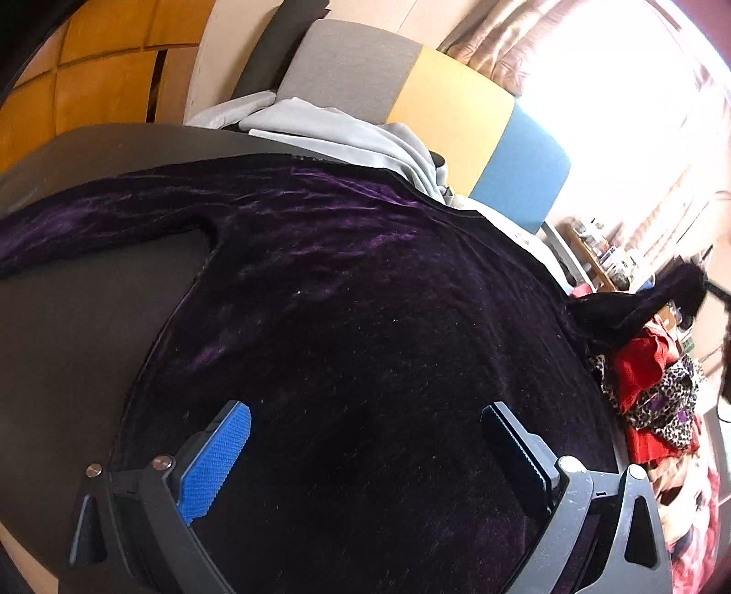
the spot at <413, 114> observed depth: 730 millimeters
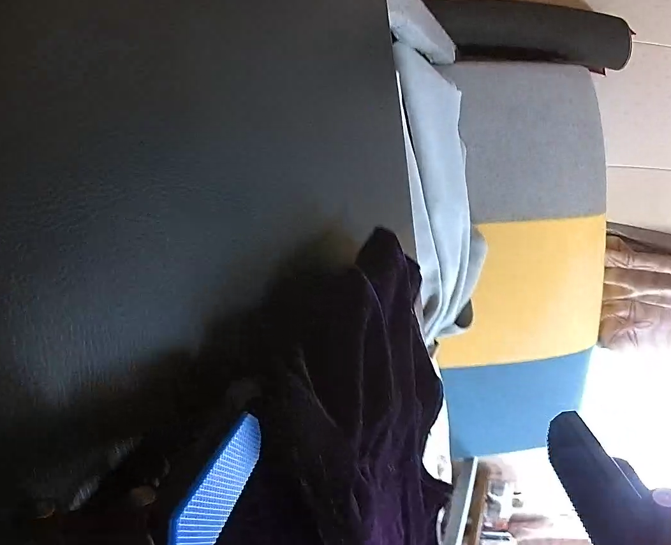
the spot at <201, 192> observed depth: 138 millimeters
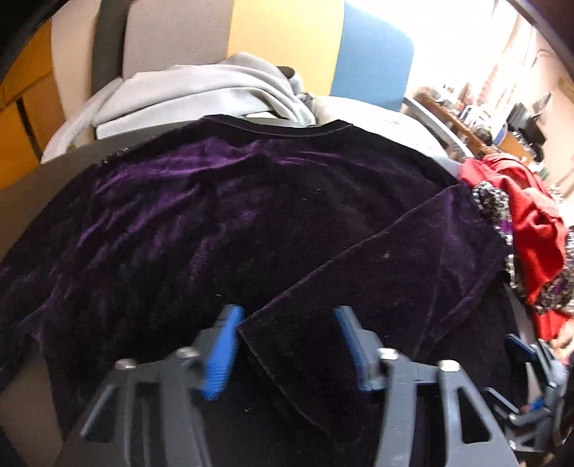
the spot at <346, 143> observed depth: 229 millimeters
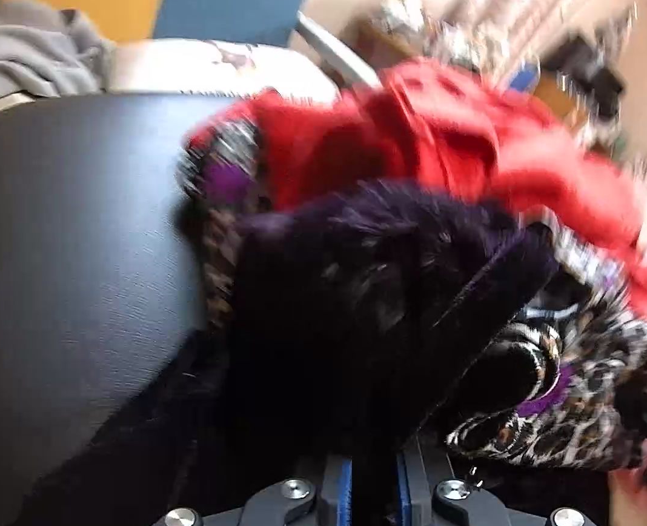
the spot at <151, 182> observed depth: 275 millimeters
